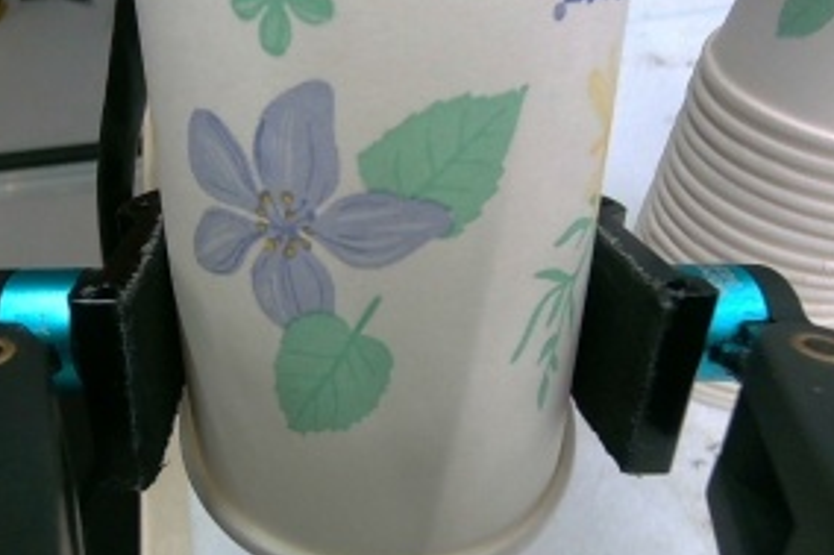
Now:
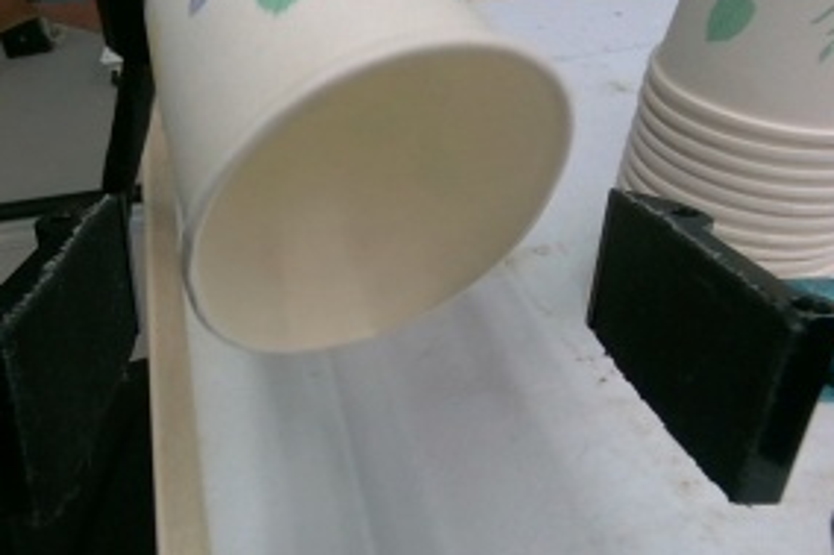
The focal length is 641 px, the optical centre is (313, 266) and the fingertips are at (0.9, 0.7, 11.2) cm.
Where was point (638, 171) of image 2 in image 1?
[680, 177]
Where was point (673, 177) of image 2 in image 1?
[720, 188]
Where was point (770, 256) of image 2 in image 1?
[820, 284]
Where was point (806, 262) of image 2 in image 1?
out of view
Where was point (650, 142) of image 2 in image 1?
[695, 144]
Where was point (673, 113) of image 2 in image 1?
[726, 115]
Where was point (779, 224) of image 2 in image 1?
out of view
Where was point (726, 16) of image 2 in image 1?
[805, 8]
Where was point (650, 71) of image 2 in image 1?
[702, 63]
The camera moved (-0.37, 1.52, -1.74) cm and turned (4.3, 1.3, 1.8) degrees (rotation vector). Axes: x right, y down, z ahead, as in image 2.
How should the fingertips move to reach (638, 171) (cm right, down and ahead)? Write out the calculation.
In image 1: (680, 177)
Lens distortion: small
Corrected for the turn = (680, 177) rotated by (-4.3, -1.3, -1.8) degrees = (656, 215)
Parallax in y = 215 − 171 = 44 px
Pixels from centre = 215 − 266 = -51 px
Depth = (focal length × move down − pixels from centre × move ahead) / parallax = (641 × 1.52 − (-51) × (-1.74)) / 44 = (974.32 − 88.74) / 44 = 885.58 / 44 = 20.1 cm
Right of the camera = (x − centre x) × depth / focal length = (638 − 313) × 20.1 / 641 = 10.2 cm
Down from the camera = (y − centre y) × depth / focal length = (171 − 266) × 20.1 / 641 = -3.0 cm
Offset = (right, down, depth) − fingertips = (10.2, -3.0, 20.1) − (0.9, 0.7, 11.2) = (9.3, -3.7, 8.9) cm
Between the fingers? no
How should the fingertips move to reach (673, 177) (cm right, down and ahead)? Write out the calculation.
In image 1: (720, 188)
Lens distortion: small
Corrected for the turn = (720, 188) rotated by (-4.3, -1.3, -1.8) degrees = (695, 225)
Parallax in y = 225 − 177 = 48 px
Pixels from centre = 225 − 266 = -41 px
Depth = (focal length × move down − pixels from centre × move ahead) / parallax = (641 × 1.52 − (-41) × (-1.74)) / 48 = (974.32 − 71.34) / 48 = 902.98 / 48 = 18.8 cm
Right of the camera = (x − centre x) × depth / focal length = (673 − 313) × 18.8 / 641 = 10.6 cm
Down from the camera = (y − centre y) × depth / focal length = (177 − 266) × 18.8 / 641 = -2.6 cm
Offset = (right, down, depth) − fingertips = (10.6, -2.6, 18.8) − (0.9, 0.7, 11.2) = (9.7, -3.3, 7.6) cm
Between the fingers? no
